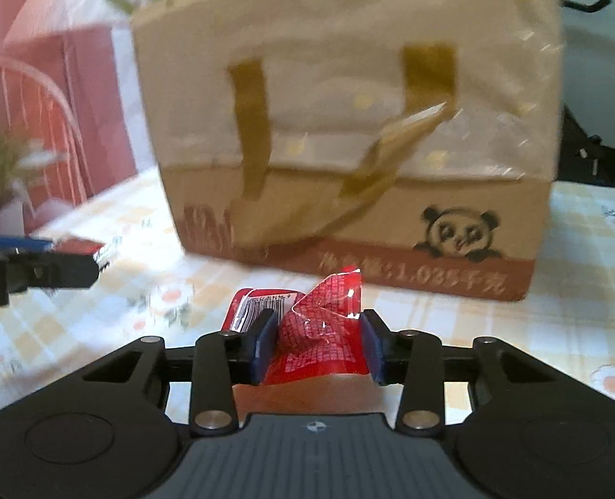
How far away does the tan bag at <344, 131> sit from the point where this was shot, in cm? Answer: 19
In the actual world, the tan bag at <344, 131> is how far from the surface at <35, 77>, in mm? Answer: 557
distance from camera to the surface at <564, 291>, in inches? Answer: 8
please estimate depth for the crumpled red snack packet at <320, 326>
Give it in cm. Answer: 14
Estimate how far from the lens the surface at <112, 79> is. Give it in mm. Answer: 531
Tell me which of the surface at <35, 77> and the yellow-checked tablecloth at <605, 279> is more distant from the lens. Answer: surface at <35, 77>
